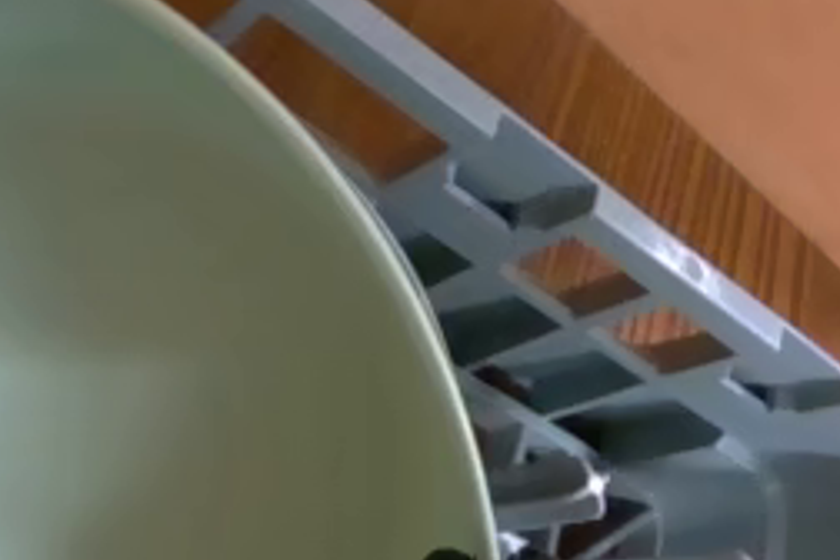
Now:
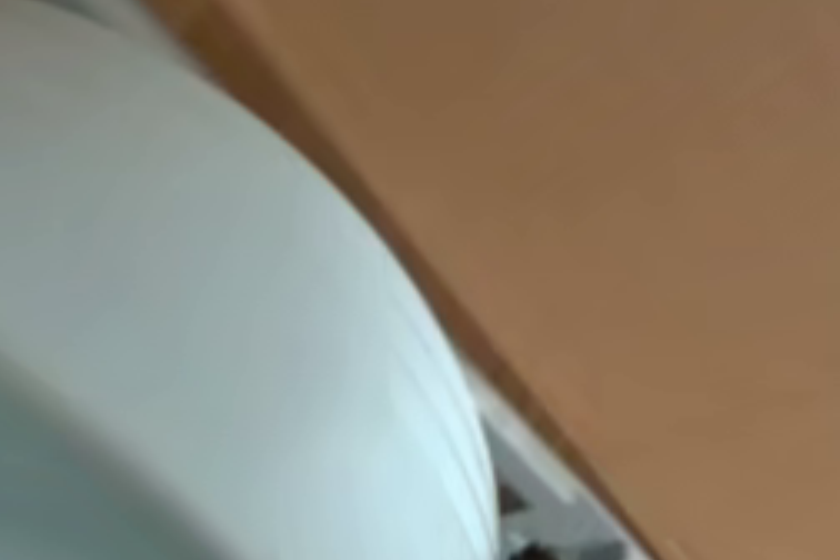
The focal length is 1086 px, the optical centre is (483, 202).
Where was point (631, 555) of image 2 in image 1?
out of view
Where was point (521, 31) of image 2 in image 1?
out of view
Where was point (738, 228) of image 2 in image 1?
out of view
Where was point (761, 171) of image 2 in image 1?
out of view
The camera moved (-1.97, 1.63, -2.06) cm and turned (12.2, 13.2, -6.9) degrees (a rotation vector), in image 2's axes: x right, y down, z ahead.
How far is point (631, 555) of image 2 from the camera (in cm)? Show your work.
In image 1: out of view, so can't triangulate
Depth: about 28.7 cm
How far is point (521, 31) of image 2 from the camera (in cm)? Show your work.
In image 1: out of view, so can't triangulate
Depth: about 37.9 cm
